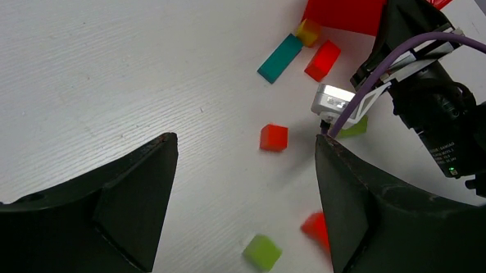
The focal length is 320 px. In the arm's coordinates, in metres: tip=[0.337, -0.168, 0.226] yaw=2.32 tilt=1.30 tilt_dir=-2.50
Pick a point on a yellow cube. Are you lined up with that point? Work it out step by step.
Yellow cube: pixel (308, 31)
Where the gripper would land if it went straight down: (179, 194)
Gap right in the image ≈ 0.144 m
Gap up in the image ≈ 0.215 m
Image right, in the arm's axes = (cos(yaw), sin(yaw)) = (cos(2.32), sin(2.32)) = (-0.681, 0.732)
Image up, in the arm's axes = (-sin(yaw), cos(yaw)) = (-0.732, -0.681)
Move = gap right × image right + gap up × image up = 0.144 × (-0.681, 0.732) + 0.215 × (-0.732, -0.681) = (-0.255, -0.041) m
New position = tip + move = (0.337, -0.168) + (-0.255, -0.041) = (0.082, -0.209) m
Length of the move = √((-0.255)² + (-0.041)²) = 0.258 m
Lined up (within 0.02 m)? 0.258 ≥ 0.02, so no
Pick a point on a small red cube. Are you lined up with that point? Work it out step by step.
Small red cube: pixel (274, 134)
Where the gripper would land if it went straight down: (179, 194)
Gap right in the image ≈ 0.099 m
Gap up in the image ≈ 0.072 m
Image right, in the arm's axes = (cos(yaw), sin(yaw)) = (cos(2.32), sin(2.32)) = (-0.681, 0.732)
Image up, in the arm's axes = (-sin(yaw), cos(yaw)) = (-0.732, -0.681)
Move = gap right × image right + gap up × image up = 0.099 × (-0.681, 0.732) + 0.072 × (-0.732, -0.681) = (-0.120, 0.023) m
New position = tip + move = (0.337, -0.168) + (-0.120, 0.023) = (0.217, -0.145) m
Length of the move = √((-0.120)² + 0.023²) = 0.122 m
Lined up (within 0.02 m)? 0.122 ≥ 0.02, so no
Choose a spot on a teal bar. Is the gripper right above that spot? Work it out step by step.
Teal bar: pixel (287, 52)
Where the gripper would land if it went straight down: (179, 194)
Gap right in the image ≈ 0.119 m
Gap up in the image ≈ 0.187 m
Image right, in the arm's axes = (cos(yaw), sin(yaw)) = (cos(2.32), sin(2.32)) = (-0.681, 0.732)
Image up, in the arm's axes = (-sin(yaw), cos(yaw)) = (-0.732, -0.681)
Move = gap right × image right + gap up × image up = 0.119 × (-0.681, 0.732) + 0.187 × (-0.732, -0.681) = (-0.218, -0.040) m
New position = tip + move = (0.337, -0.168) + (-0.218, -0.040) = (0.119, -0.208) m
Length of the move = √((-0.218)² + (-0.040)²) = 0.222 m
Lined up (within 0.02 m)? 0.222 ≥ 0.02, so no
